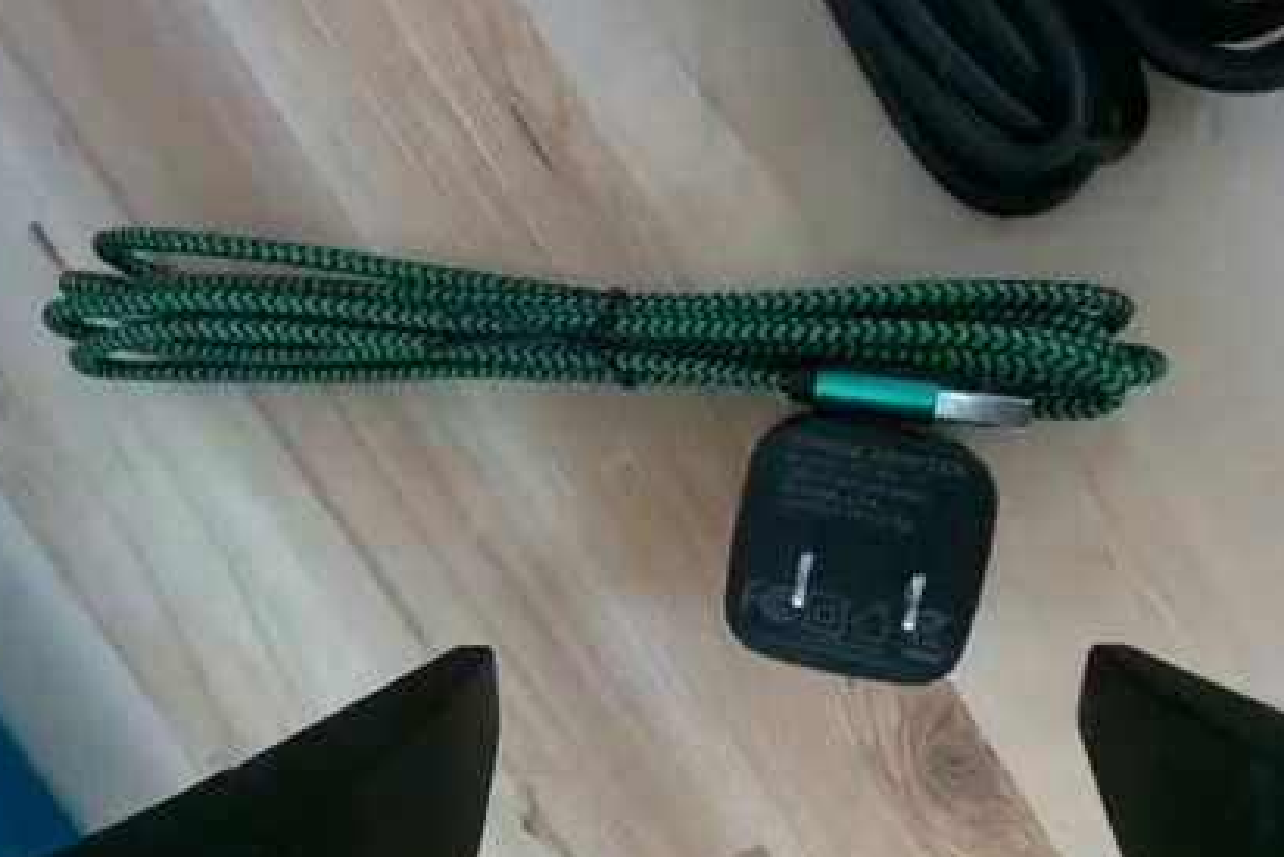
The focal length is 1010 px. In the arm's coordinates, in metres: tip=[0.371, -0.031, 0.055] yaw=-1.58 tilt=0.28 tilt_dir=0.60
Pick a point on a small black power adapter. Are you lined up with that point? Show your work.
Small black power adapter: pixel (871, 497)
Where the gripper would land: (813, 643)
Error right in the image ≈ 0.007 m
Error up in the image ≈ 0.020 m
Image right, in the arm's axes = (cos(yaw), sin(yaw)) = (cos(-1.58), sin(-1.58)) = (-0.009, -1.000)
Image up, in the arm's axes = (-sin(yaw), cos(yaw)) = (1.000, -0.009)
Move = error right × image right + error up × image up = 0.007 × (-0.009, -1.000) + 0.020 × (1.000, -0.009) = (0.020, -0.007) m
Goal = tip + move = (0.371, -0.031) + (0.020, -0.007) = (0.391, -0.038) m
Length of the move = √(0.020² + (-0.007)²) = 0.021 m
Lined up (within 0.02 m)? 0.021 ≥ 0.02, so no
